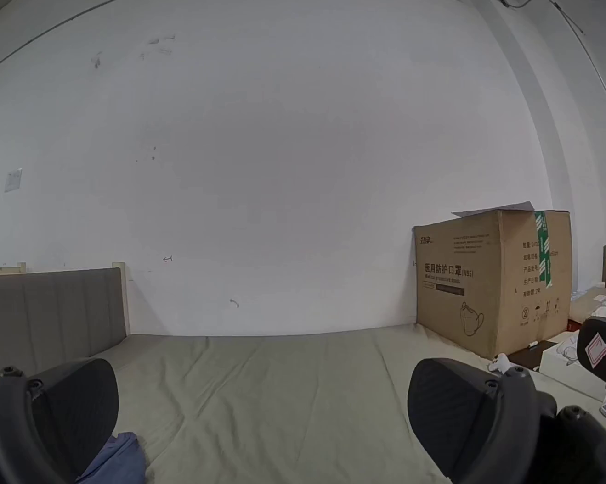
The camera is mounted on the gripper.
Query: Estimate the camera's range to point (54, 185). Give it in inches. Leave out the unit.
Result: 43.4
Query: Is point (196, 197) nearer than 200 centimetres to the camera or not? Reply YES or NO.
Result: YES
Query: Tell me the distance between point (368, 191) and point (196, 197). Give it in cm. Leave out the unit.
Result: 87.1
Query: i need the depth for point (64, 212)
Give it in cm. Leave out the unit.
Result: 110.8
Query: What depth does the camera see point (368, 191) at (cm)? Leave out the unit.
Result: 130.4
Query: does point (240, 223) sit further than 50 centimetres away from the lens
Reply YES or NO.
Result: YES
